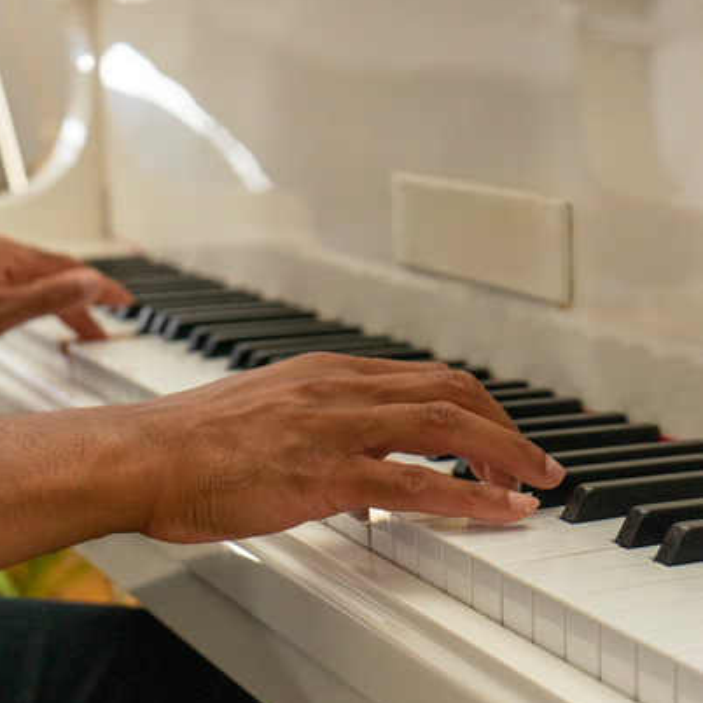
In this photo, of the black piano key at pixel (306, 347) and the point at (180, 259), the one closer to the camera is the black piano key at pixel (306, 347).
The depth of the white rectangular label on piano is 0.992 m.
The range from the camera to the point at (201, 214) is 1.308 m.
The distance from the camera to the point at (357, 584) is 0.785 m.
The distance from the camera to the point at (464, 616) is 0.749 m.
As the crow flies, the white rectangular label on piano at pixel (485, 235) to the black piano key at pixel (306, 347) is 0.117 m.
